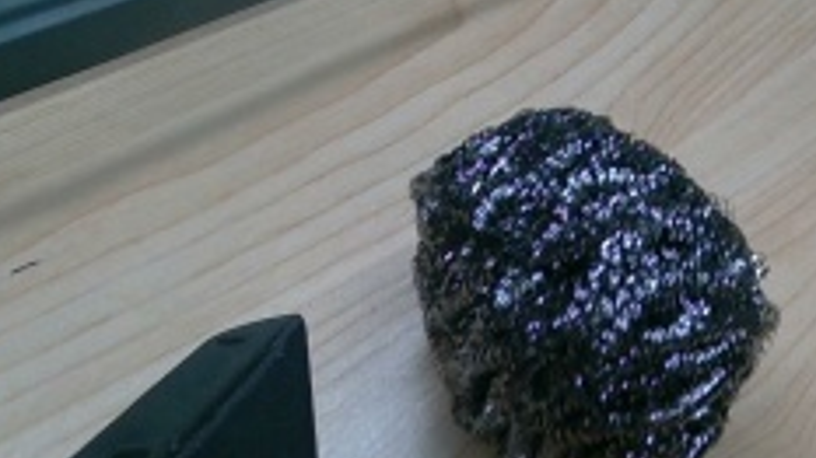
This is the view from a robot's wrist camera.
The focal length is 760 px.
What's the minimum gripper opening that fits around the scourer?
6.1 cm
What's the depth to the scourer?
10.3 cm
